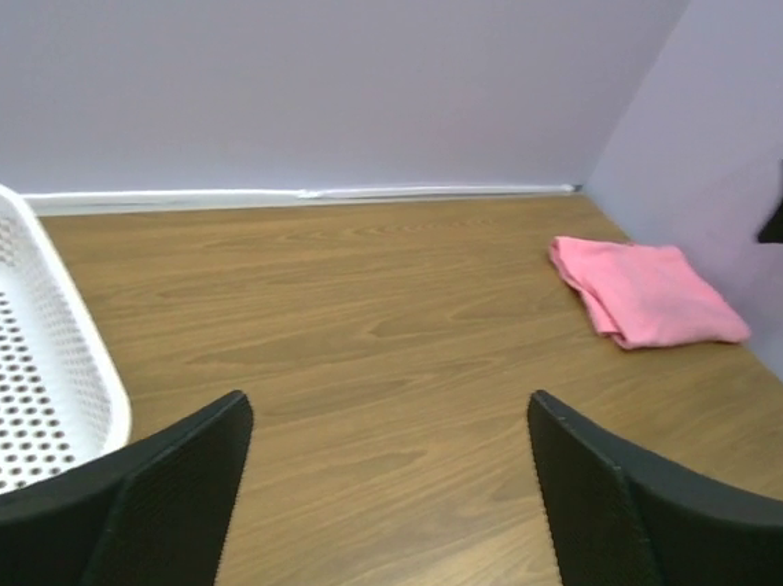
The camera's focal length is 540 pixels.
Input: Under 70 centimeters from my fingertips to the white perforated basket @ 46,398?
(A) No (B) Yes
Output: B
